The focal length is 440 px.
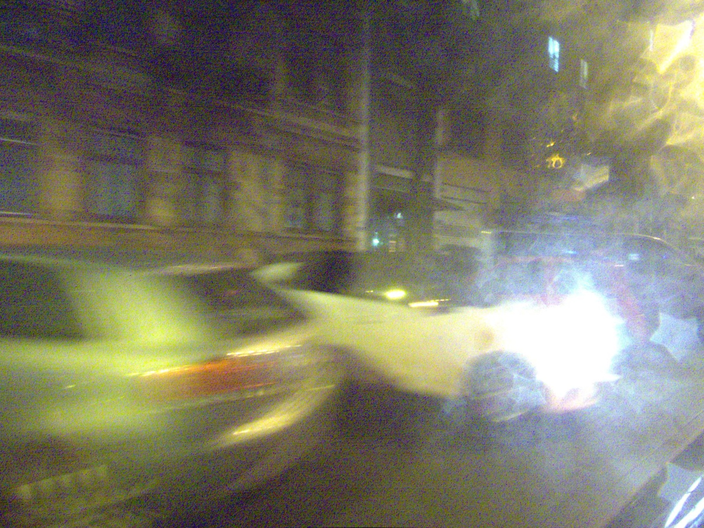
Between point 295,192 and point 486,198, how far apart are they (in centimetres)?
830

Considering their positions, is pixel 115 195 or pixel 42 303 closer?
pixel 42 303

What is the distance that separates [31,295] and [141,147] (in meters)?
9.24

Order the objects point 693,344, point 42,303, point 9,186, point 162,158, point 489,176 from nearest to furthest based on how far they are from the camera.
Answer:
point 42,303 → point 693,344 → point 162,158 → point 9,186 → point 489,176

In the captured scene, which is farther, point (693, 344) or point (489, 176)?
point (489, 176)

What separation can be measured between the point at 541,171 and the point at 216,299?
2214cm

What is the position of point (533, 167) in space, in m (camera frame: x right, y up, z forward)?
(8.94, 4.56, 21.15)

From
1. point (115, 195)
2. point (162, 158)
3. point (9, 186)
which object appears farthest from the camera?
point (115, 195)

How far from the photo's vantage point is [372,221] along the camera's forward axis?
14654 millimetres

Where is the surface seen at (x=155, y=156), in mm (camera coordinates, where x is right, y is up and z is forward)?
(-4622, 2437, 10427)

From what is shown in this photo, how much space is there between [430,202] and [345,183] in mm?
2866

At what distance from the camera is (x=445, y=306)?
3957mm

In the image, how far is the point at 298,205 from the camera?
17059mm

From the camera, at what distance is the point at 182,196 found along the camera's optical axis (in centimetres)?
1531

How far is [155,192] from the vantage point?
10458mm

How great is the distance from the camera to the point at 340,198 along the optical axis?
14.1 meters

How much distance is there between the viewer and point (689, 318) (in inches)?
296

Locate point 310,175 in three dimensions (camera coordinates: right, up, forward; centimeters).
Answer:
(-126, 262, 1342)

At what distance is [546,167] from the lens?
24.6 metres

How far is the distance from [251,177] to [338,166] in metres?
3.17

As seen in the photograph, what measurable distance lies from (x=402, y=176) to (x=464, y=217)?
3.82 metres

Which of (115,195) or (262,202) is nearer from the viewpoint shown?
(262,202)

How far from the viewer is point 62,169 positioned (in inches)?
366
